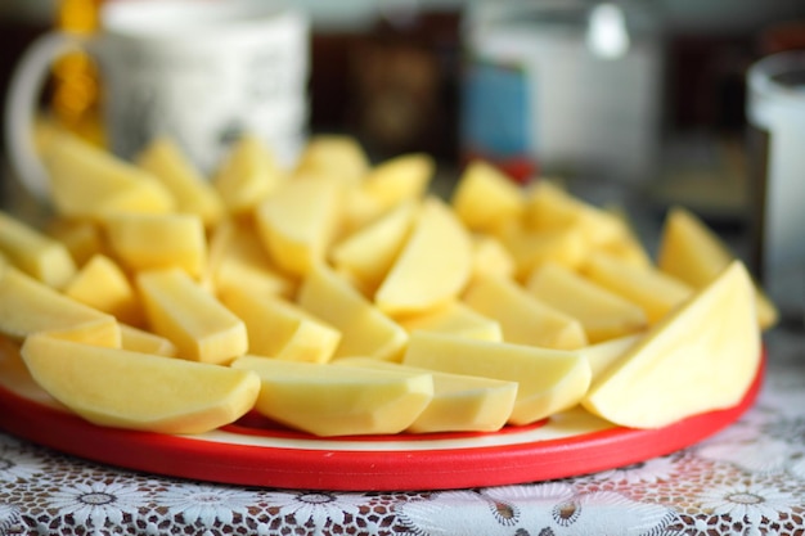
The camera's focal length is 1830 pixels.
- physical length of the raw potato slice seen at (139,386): 6.6 cm
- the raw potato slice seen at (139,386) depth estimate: 53.1 cm
